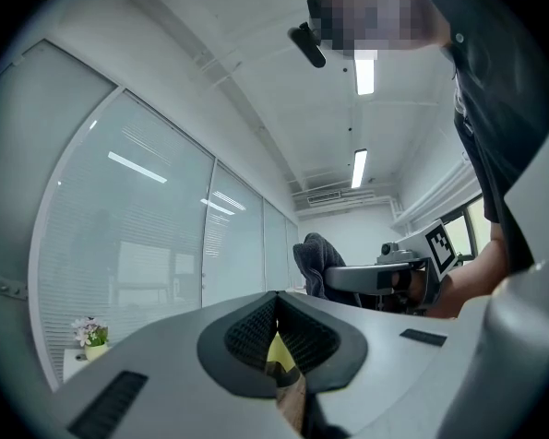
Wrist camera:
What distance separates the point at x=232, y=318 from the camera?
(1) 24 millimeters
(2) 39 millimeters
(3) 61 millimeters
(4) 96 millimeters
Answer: 3
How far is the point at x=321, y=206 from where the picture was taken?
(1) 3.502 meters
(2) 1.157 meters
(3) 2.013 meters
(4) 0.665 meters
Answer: 1
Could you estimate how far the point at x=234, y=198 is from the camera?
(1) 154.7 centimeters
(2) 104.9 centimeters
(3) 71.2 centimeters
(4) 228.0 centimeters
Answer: 1
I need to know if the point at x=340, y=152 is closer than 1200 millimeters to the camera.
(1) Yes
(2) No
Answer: 2
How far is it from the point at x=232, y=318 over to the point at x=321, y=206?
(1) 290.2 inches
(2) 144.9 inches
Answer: 2
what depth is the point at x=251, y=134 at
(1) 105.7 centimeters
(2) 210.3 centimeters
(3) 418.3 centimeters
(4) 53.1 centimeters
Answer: 2
